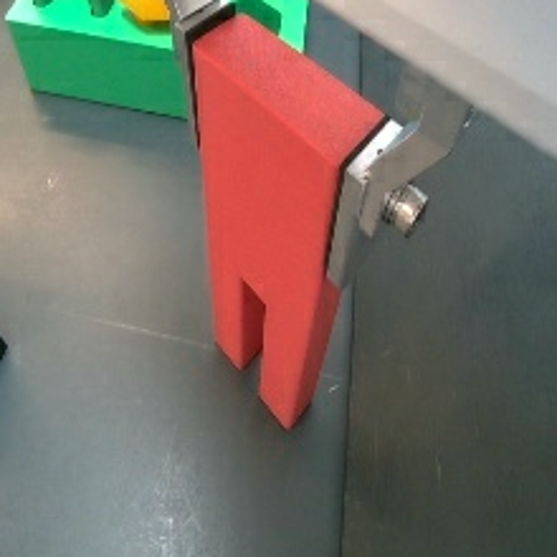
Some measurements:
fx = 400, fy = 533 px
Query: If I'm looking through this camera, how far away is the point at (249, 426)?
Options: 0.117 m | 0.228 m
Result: 0.228 m
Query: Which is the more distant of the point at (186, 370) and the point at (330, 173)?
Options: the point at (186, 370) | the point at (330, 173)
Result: the point at (186, 370)
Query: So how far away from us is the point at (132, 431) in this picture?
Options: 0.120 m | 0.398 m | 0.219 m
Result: 0.219 m
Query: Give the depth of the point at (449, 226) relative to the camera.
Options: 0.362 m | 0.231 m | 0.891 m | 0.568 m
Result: 0.231 m
